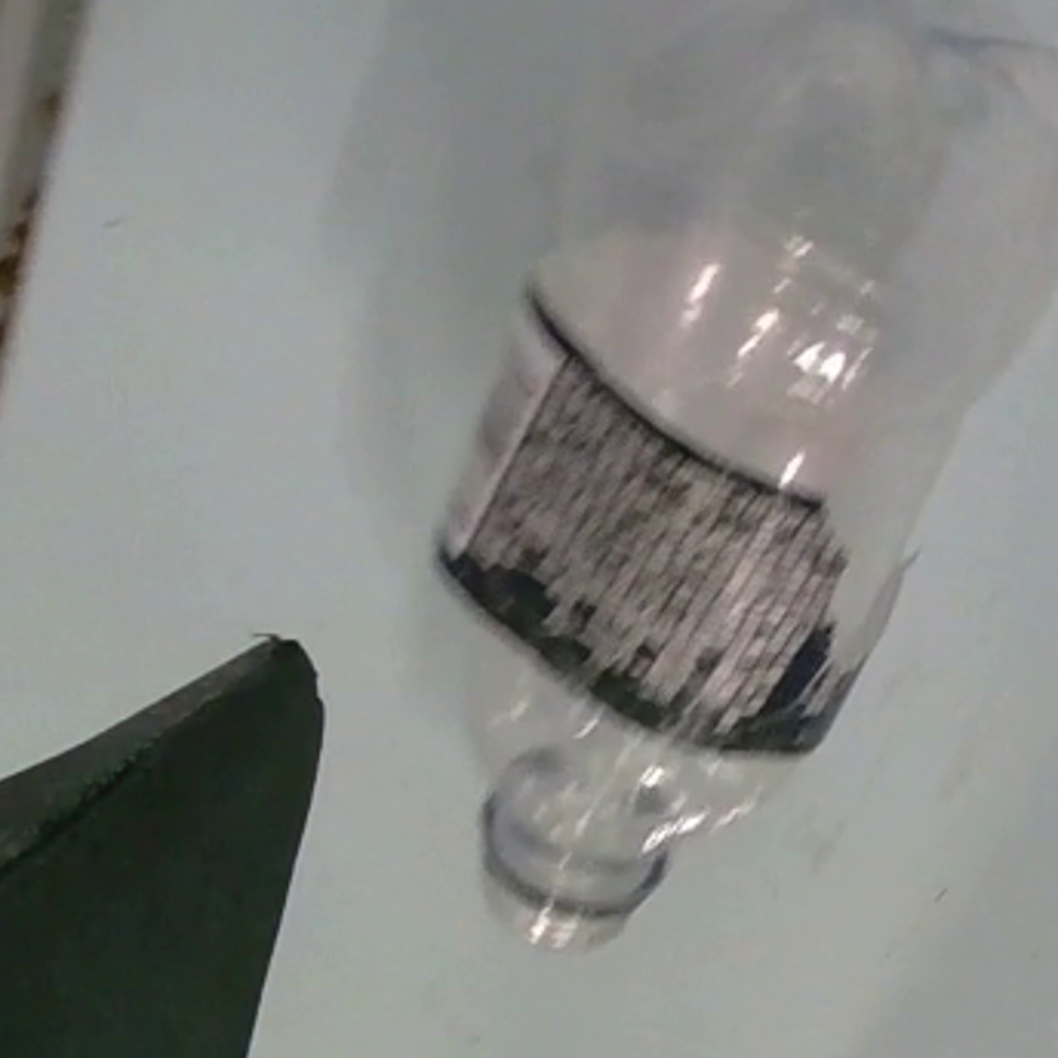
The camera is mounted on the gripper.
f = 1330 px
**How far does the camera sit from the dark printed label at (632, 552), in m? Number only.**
0.166

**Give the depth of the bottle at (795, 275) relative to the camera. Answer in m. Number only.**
0.160

